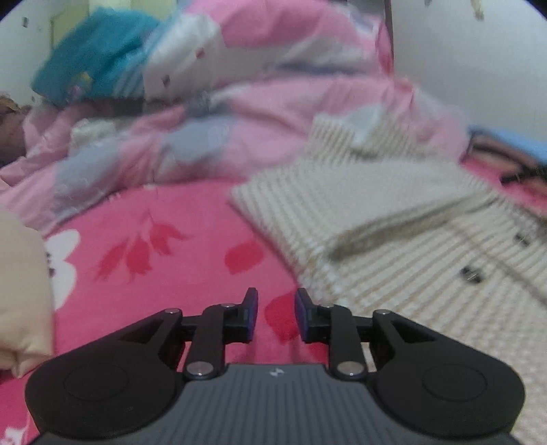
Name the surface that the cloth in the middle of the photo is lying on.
a bed
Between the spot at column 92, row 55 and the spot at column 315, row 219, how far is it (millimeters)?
611 millimetres
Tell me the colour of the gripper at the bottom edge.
black
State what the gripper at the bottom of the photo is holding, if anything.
nothing
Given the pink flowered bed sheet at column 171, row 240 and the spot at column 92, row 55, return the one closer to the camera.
the pink flowered bed sheet
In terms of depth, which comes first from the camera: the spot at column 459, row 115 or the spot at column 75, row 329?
the spot at column 75, row 329
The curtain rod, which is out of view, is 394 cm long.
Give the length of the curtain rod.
The curtain rod is 394 cm long.
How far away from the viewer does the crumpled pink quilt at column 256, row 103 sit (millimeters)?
474 millimetres
